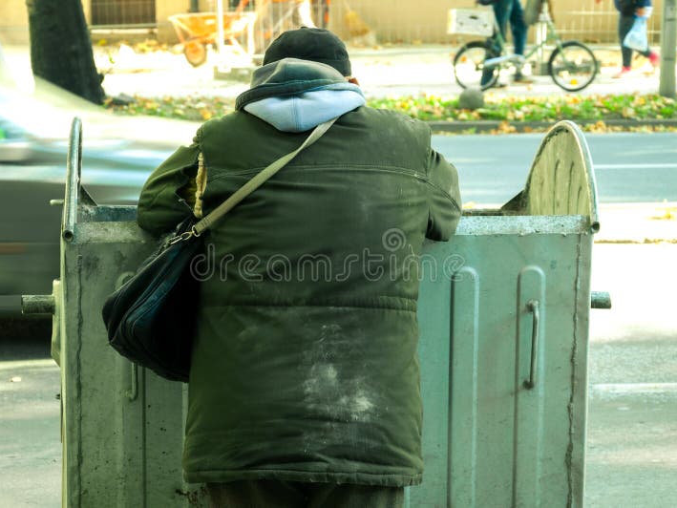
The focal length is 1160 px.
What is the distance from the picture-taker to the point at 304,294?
2.64 metres

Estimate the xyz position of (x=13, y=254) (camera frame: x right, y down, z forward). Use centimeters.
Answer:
(-173, 0, 618)

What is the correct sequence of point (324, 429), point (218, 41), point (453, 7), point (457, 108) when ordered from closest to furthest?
point (324, 429), point (457, 108), point (218, 41), point (453, 7)

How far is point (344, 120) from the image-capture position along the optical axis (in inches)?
108

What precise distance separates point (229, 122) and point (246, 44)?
64.5ft

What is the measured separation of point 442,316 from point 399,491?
739 millimetres

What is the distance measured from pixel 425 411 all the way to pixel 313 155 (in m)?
0.99

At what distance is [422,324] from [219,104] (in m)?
13.2

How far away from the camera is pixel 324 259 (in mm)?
2641

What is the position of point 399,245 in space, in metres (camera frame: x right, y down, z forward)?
(0.14, -0.02, 2.73)

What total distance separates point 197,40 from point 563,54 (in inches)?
279

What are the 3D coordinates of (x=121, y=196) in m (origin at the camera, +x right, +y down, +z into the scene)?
(-1.18, -0.32, 6.36)

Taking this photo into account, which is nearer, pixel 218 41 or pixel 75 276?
pixel 75 276

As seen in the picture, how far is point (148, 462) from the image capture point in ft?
10.9

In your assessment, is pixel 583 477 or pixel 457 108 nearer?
pixel 583 477

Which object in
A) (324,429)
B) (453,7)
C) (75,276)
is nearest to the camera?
(324,429)

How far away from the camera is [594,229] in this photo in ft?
10.7

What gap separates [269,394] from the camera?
2.62 meters

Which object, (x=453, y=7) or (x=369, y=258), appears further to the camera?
(x=453, y=7)

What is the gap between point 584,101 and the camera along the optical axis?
1570 cm

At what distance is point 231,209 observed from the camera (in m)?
2.70

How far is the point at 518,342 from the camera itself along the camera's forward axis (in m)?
3.31

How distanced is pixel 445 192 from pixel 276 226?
1.60 ft
